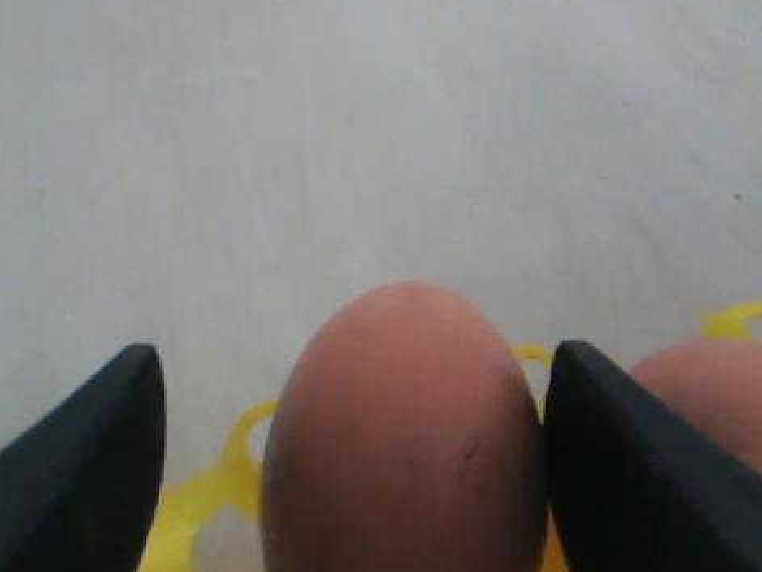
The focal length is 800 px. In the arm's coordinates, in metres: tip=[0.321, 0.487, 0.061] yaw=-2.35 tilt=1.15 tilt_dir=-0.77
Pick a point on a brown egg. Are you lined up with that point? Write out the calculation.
Brown egg: pixel (403, 446)
Where the gripper would land if it went straight down: (356, 397)
Gap right in the image ≈ 0.006 m
Gap up in the image ≈ -0.014 m
Image right, in the arm's axes = (cos(yaw), sin(yaw)) = (cos(-2.35), sin(-2.35)) = (-0.703, -0.711)
Image up, in the arm's axes = (-sin(yaw), cos(yaw)) = (0.711, -0.703)
Move = gap right × image right + gap up × image up = 0.006 × (-0.703, -0.711) + (-0.014) × (0.711, -0.703) = (-0.014, 0.006) m
New position = tip + move = (0.321, 0.487) + (-0.014, 0.006) = (0.307, 0.493) m
Length of the move = √((-0.014)² + 0.006²) = 0.015 m
Lined up (within 0.02 m)? 0.015 < 0.02, so yes
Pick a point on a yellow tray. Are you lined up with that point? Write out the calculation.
Yellow tray: pixel (173, 535)
Where the gripper would land if it went straight down: (356, 397)
Gap right in the image ≈ -0.031 m
Gap up in the image ≈ -0.005 m
Image right, in the arm's axes = (cos(yaw), sin(yaw)) = (cos(-2.35), sin(-2.35)) = (-0.703, -0.711)
Image up, in the arm's axes = (-sin(yaw), cos(yaw)) = (0.711, -0.703)
Move = gap right × image right + gap up × image up = -0.031 × (-0.703, -0.711) + (-0.005) × (0.711, -0.703) = (0.018, 0.026) m
New position = tip + move = (0.321, 0.487) + (0.018, 0.026) = (0.339, 0.513) m
Length of the move = √(0.018² + 0.026²) = 0.032 m
Lined up (within 0.02 m)? 0.032 ≥ 0.02, so no
